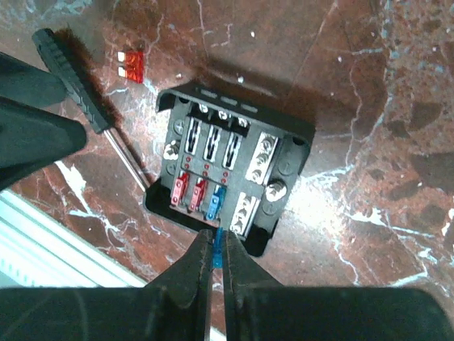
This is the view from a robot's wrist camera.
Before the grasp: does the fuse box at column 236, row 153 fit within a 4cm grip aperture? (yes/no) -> No.
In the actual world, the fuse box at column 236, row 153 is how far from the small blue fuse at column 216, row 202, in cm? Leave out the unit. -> 3.4
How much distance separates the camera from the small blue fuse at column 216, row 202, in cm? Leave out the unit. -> 19.8
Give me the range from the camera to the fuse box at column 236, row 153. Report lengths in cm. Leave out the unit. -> 18.1
